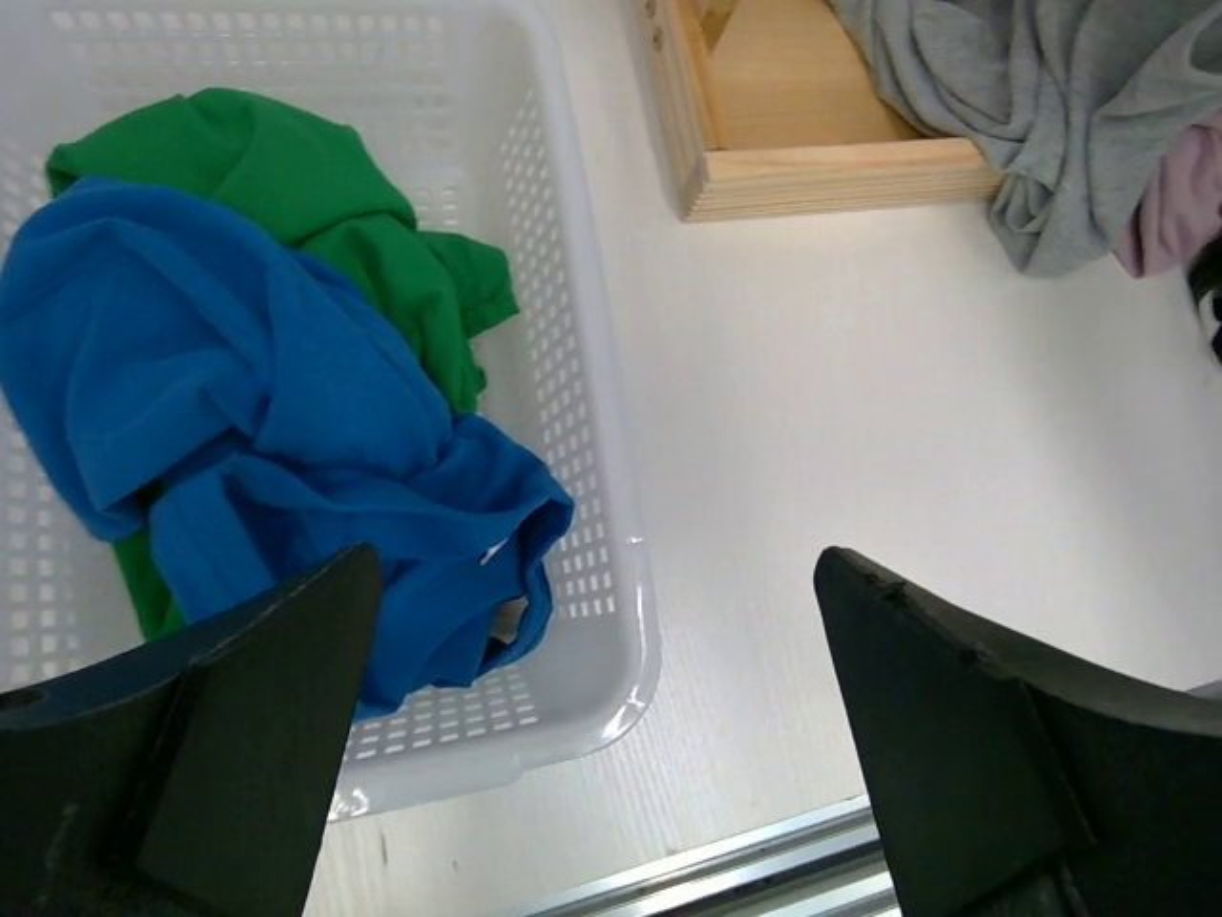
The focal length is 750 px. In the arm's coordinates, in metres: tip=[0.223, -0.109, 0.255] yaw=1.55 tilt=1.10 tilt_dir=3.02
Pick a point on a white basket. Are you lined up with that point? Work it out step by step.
White basket: pixel (451, 90)
Going straight down, the gripper lands at: (520, 603)
Offset right in the picture ≈ -0.047 m
Offset up in the picture ≈ 0.257 m
Picture right, in the arm's axes = (cos(yaw), sin(yaw)) = (cos(1.55), sin(1.55)) = (0.021, 1.000)
Picture up, in the arm's axes = (-sin(yaw), cos(yaw)) = (-1.000, 0.021)
Move = offset right × picture right + offset up × picture up = -0.047 × (0.021, 1.000) + 0.257 × (-1.000, 0.021) = (-0.258, -0.042) m
Target = tip + move = (0.223, -0.109) + (-0.258, -0.042) = (-0.035, -0.151) m
Distance to move = √((-0.258)² + (-0.042)²) = 0.261 m
Lined up (within 0.02 m)? 0.261 ≥ 0.02, so no
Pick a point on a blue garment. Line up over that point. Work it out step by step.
Blue garment: pixel (188, 358)
Going straight down, the gripper lands at: (520, 603)
Offset right in the picture ≈ -0.132 m
Offset up in the picture ≈ 0.084 m
Picture right, in the arm's axes = (cos(yaw), sin(yaw)) = (cos(1.55), sin(1.55)) = (0.021, 1.000)
Picture up, in the arm's axes = (-sin(yaw), cos(yaw)) = (-1.000, 0.021)
Move = offset right × picture right + offset up × picture up = -0.132 × (0.021, 1.000) + 0.084 × (-1.000, 0.021) = (-0.087, -0.130) m
Target = tip + move = (0.223, -0.109) + (-0.087, -0.130) = (0.136, -0.239) m
Distance to move = √((-0.087)² + (-0.130)²) = 0.156 m
Lined up before the move (within 0.02 m)? 0.156 ≥ 0.02, so no
